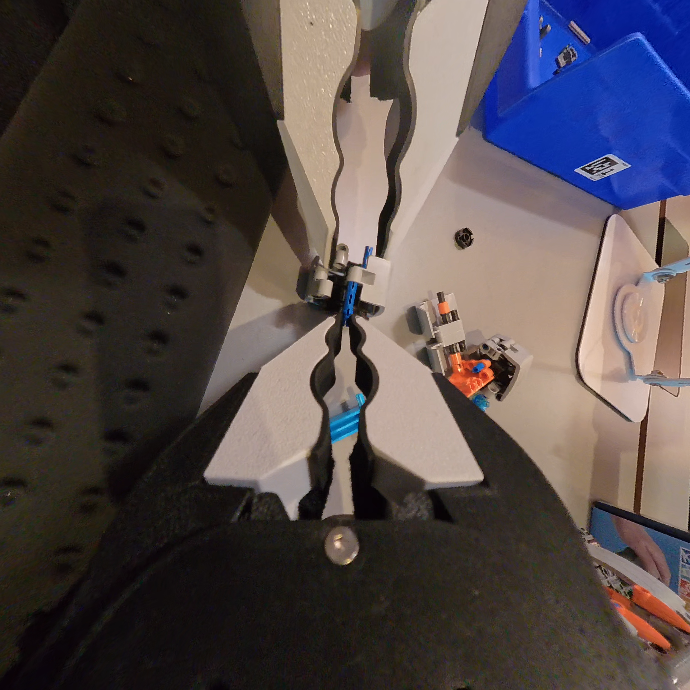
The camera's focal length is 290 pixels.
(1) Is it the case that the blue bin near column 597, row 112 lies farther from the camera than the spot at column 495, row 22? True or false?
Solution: true
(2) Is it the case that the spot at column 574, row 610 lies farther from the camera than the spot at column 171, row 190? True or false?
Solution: false
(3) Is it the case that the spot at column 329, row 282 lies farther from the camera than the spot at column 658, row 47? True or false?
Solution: false
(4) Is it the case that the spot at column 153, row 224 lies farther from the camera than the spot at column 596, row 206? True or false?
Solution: false
